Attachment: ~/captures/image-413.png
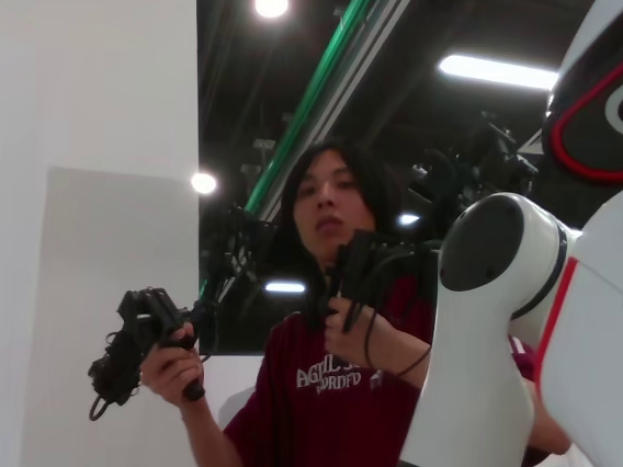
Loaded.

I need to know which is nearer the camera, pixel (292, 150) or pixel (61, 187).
Pixel (61, 187)
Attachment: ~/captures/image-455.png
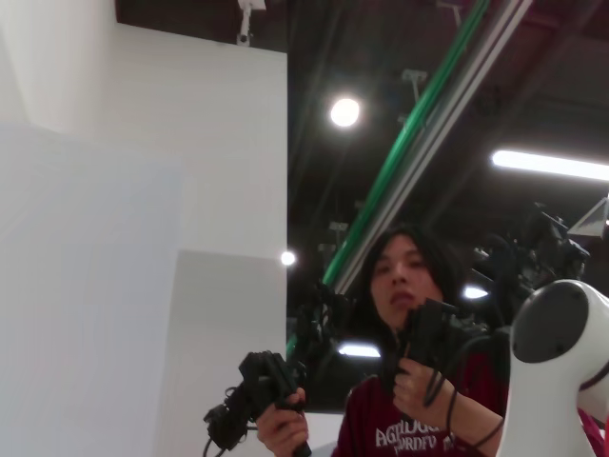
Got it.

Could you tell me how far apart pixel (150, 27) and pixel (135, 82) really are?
About 0.30 meters
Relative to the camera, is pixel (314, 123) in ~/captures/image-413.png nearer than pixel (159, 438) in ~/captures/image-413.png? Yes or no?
No
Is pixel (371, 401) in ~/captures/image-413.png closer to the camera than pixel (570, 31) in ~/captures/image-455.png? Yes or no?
Yes
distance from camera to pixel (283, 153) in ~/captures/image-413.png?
About 4.59 meters
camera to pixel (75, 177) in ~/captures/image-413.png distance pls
About 1.74 meters
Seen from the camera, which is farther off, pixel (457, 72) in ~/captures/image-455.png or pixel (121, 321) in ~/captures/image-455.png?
Pixel (457, 72) in ~/captures/image-455.png
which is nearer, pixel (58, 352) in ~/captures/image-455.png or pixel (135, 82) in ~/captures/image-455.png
Pixel (58, 352) in ~/captures/image-455.png
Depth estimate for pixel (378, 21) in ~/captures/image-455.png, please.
About 3.48 meters
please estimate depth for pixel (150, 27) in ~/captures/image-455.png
About 2.32 meters
